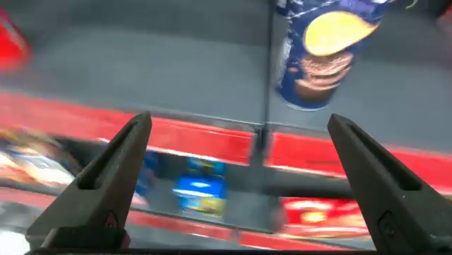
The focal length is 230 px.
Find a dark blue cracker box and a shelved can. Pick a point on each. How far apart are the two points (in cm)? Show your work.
Dark blue cracker box: at (200, 190), depth ≈ 48.6 cm
Shelved can: at (332, 24), depth ≈ 18.9 cm
Gap across the image ≈ 26.2 cm
Depth gap = 48.6 - 18.9 = 29.7 cm
Total distance = √(gap across the image² + depth gap²) = √(26.2² + 29.7²) = 39.6 cm
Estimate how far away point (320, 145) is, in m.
0.243
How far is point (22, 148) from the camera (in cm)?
49.0
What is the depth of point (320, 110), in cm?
26.3
